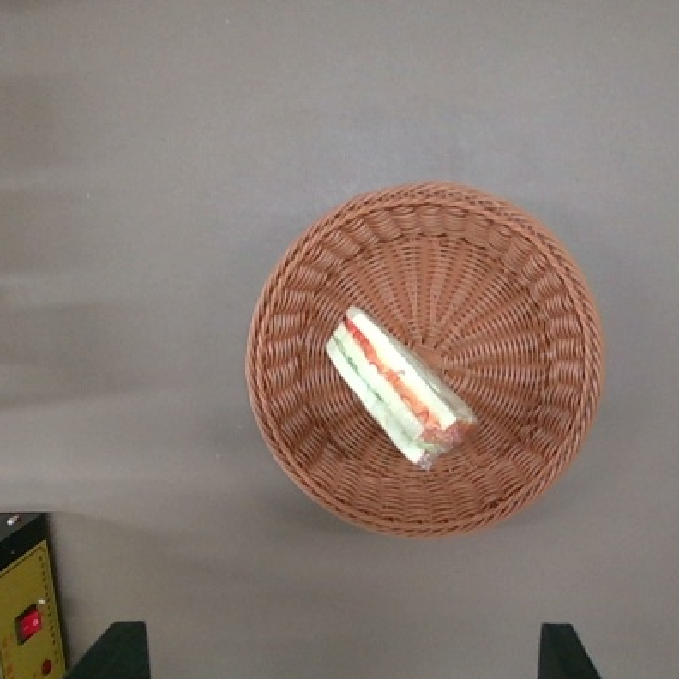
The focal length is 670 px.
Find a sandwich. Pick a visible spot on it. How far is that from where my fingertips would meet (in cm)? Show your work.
Where the fingertips would meet: pixel (349, 633), depth ≈ 16.3 cm
Sandwich: pixel (400, 384), depth ≈ 50.8 cm
Ahead = object depth - fingertip depth = 50.8 - 16.3 = 34.5 cm
Right of the fingertips ≈ 1.3 cm
Down from the fingertips ≈ -8.0 cm
Straight-line distance = √(ahead² + right² + down²) = √(34.5² + 1.3² + (-8.0)²) = 35.4 cm
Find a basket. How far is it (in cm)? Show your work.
Pixel: (534, 276)
Opposite edges: (299, 486), (551, 234)
Size in the image = √((551 - 299)² + (486 - 234)²) = 356 px
True size ≈ 29.3 cm
Distance = focal length · true size / size in the image = 670 · 29.3 / 356 = 55.1 cm
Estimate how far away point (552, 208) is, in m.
0.57
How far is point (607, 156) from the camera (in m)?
0.56
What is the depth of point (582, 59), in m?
0.54
